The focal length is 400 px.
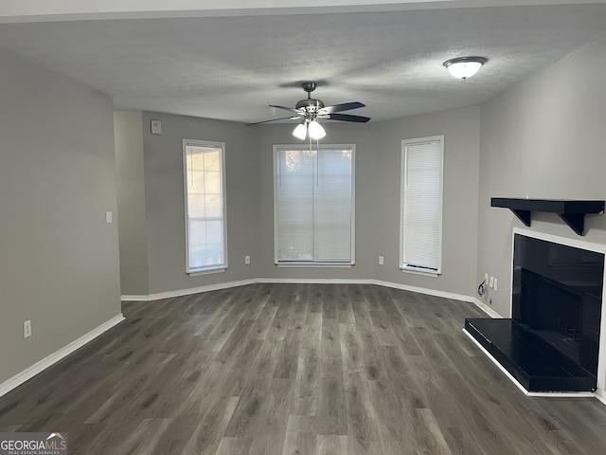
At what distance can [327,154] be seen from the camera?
607cm

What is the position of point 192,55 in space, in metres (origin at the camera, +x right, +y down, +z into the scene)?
(-0.83, -1.29, 2.99)

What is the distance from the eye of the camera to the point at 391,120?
5789mm

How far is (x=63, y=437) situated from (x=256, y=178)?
4384mm

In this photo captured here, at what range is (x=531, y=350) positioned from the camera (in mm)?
3252

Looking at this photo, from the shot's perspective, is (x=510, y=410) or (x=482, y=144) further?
(x=482, y=144)

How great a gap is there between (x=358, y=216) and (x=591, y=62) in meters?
3.64

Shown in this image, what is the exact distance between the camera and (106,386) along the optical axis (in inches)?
117

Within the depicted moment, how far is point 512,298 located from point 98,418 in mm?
3733

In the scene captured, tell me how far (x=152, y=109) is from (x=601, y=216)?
4.71 meters

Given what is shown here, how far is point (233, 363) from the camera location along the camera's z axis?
3359 millimetres

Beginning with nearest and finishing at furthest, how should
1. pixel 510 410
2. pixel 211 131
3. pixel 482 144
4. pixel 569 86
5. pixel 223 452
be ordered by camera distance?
pixel 223 452 → pixel 510 410 → pixel 569 86 → pixel 482 144 → pixel 211 131

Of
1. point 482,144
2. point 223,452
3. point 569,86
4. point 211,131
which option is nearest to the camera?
point 223,452

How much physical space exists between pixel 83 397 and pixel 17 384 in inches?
23.7

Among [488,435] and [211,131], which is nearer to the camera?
[488,435]

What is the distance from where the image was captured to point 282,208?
20.4 feet

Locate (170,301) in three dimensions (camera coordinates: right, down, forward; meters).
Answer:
(-1.72, 0.97, 5.22)

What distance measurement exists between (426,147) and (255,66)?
299 centimetres

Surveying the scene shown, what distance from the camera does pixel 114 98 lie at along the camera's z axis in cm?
439

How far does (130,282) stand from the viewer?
5.29 meters

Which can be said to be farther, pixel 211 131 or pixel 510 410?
pixel 211 131

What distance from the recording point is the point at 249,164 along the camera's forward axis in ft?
20.1

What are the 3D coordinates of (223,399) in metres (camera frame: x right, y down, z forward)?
(-0.55, 1.19, 2.77)
